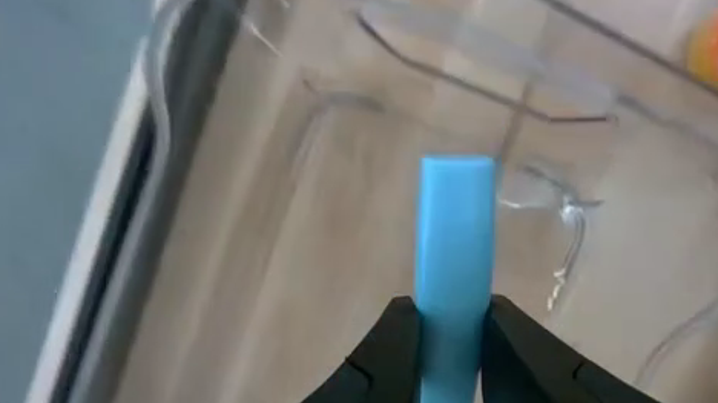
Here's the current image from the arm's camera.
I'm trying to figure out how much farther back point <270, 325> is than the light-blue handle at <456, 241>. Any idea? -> ~153 mm.
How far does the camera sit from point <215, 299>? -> ~249 mm.
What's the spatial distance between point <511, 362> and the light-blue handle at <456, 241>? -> ~26 mm.
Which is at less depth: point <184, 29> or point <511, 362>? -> Point <511, 362>.
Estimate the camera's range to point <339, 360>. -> ~240 mm.
